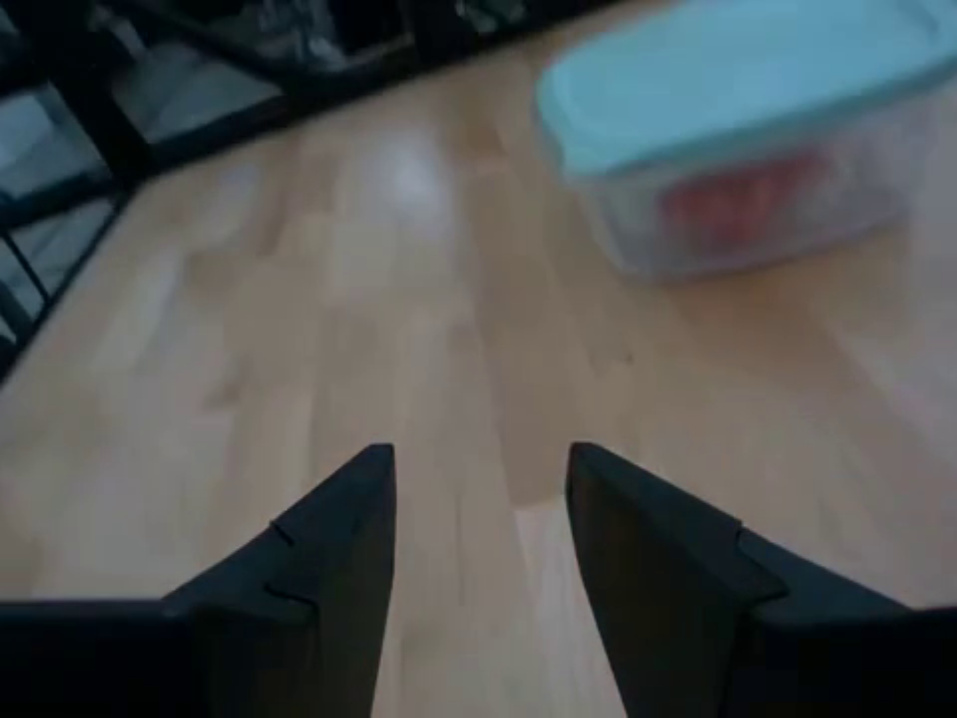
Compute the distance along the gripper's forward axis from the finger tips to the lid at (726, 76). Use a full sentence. Along the gripper's pointing direction, the lid at (726, 76) lies ahead of the fingertips by 7.3 in.
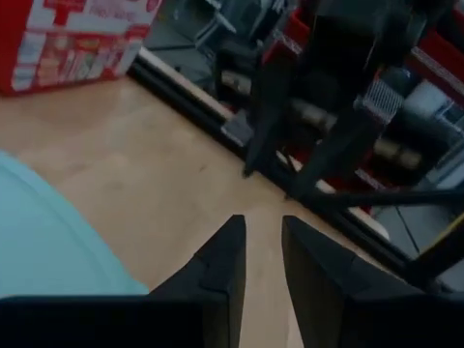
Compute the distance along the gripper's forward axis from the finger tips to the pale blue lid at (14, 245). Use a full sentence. Along the gripper's pointing direction, the pale blue lid at (14, 245) lies ahead of the fingertips by 1.1 in.
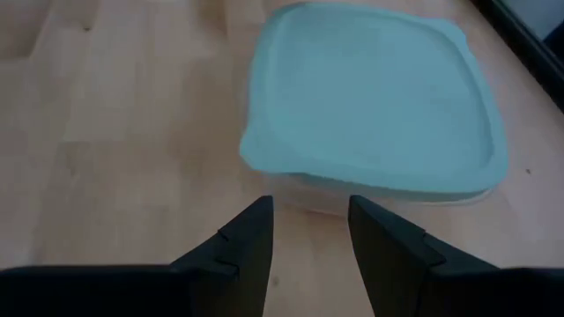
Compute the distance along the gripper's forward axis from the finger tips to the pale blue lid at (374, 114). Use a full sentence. Along the gripper's pointing direction, the pale blue lid at (374, 114) lies ahead of the fingertips by 2.8 in.
